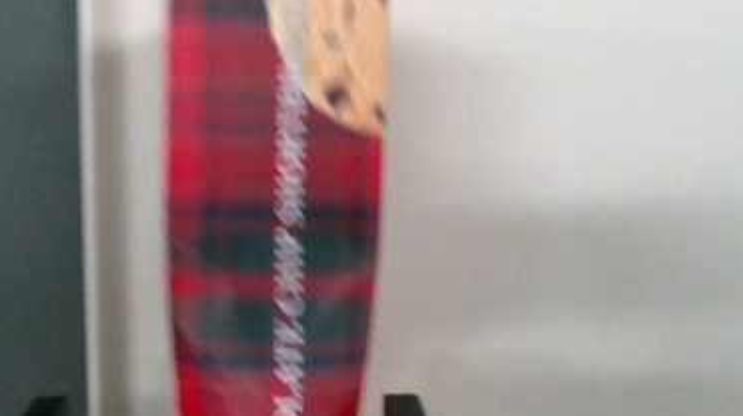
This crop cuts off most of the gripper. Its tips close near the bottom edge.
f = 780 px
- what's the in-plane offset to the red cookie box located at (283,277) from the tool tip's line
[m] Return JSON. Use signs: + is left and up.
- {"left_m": -0.013, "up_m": 0.038}
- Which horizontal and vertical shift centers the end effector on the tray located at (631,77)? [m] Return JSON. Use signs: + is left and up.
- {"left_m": -0.112, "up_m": 0.068}
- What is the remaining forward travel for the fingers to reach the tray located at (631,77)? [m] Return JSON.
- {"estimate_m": 0.065}
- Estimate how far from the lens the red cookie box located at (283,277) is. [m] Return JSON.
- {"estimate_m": 0.132}
